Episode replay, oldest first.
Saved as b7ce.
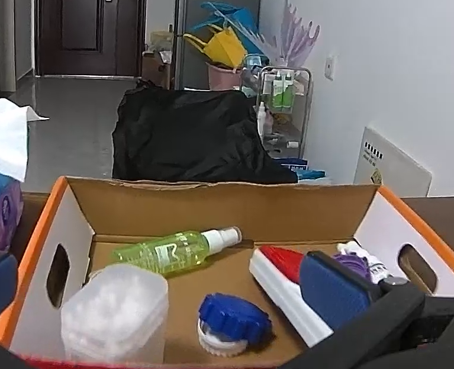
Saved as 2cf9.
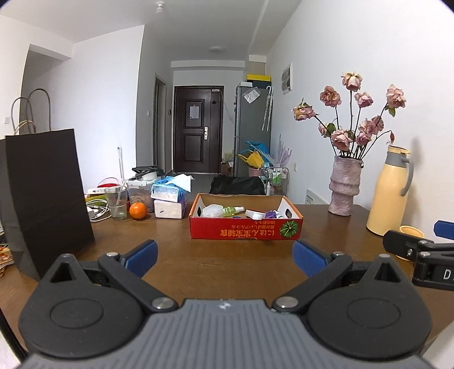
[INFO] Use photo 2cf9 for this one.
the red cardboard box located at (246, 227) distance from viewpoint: 23.3 inches
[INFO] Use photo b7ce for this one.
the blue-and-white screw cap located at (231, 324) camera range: 11.9 inches
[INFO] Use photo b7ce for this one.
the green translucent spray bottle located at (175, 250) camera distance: 15.2 inches
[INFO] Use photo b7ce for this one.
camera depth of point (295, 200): 17.6 inches
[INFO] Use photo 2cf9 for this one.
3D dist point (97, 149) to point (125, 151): 18.9 inches
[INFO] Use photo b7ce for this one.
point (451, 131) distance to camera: 42.1 inches
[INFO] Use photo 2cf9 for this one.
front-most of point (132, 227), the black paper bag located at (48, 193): the black paper bag located at (48, 193)
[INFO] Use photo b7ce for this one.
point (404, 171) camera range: 50.3 inches
